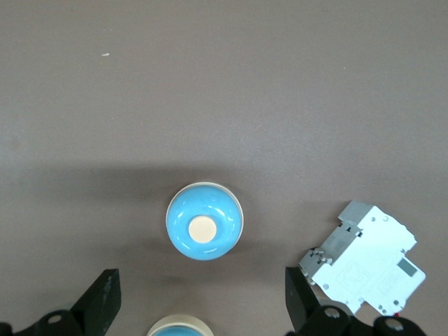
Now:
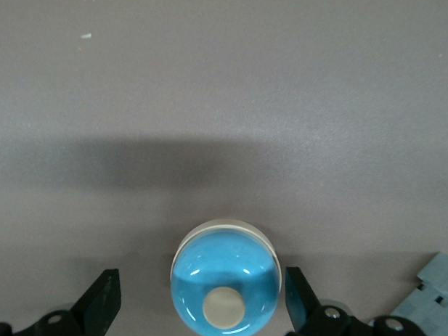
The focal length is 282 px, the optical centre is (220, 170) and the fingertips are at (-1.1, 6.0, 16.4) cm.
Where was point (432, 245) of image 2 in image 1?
[347, 196]
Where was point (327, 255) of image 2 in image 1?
[276, 206]
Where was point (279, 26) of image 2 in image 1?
[239, 48]
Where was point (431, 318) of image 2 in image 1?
[342, 240]
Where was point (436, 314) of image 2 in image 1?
[345, 237]
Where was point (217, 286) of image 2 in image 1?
[197, 215]
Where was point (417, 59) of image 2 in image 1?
[329, 69]
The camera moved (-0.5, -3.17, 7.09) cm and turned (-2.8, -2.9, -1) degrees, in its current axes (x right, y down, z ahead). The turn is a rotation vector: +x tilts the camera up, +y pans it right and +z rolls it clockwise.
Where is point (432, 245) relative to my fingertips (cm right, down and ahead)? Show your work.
In image 1: (347, 196)
Lens distortion: small
Corrected for the turn = (347, 196) rotated by (2.8, 2.9, 1) degrees = (364, 185)
Shift in x = 364 - 432 = -68 px
Pixels from centre = 364 - 220 = 144 px
Depth = (focal length × move right - pixels from centre × move ahead) / shift = (282 × (-0.5) - 144 × 7.09) / (-68) = (-141 - 1020.96) / (-68) = -1161.96 / (-68) = 17.1 cm
Right of the camera ≈ 13.0 cm
Down from the camera ≈ 4.6 cm
From the fingertips = (right, down, depth) - fingertips = (13.0, 4.6, 17.1) - (-1.1, 6.0, 16.4) = (14.1, -1.4, 0.7) cm
Between the fingers? no
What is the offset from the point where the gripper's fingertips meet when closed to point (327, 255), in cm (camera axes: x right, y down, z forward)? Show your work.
In image 1: (276, 206)
Lens distortion: small
Corrected for the turn = (276, 206) rotated by (2.8, 2.9, 1) degrees = (290, 193)
Shift in y = 193 - 255 = -62 px
Pixels from centre = 193 - 170 = 23 px
Depth = (focal length × move down - pixels from centre × move ahead) / shift = (282 × (-3.17) - 23 × 7.09) / (-62) = (-893.94 - 163.07) / (-62) = -1057.01 / (-62) = 17.0 cm
Right of the camera = (x - centre x) × depth / focal length = (327 - 220) × 17.0 / 282 = 6.5 cm
Down from the camera = (y - centre y) × depth / focal length = (255 - 170) × 17.0 / 282 = 5.1 cm
From the fingertips = (right, down, depth) - fingertips = (6.5, 5.1, 17.0) - (-1.1, 6.0, 16.4) = (7.6, -0.9, 0.6) cm
Between the fingers? no
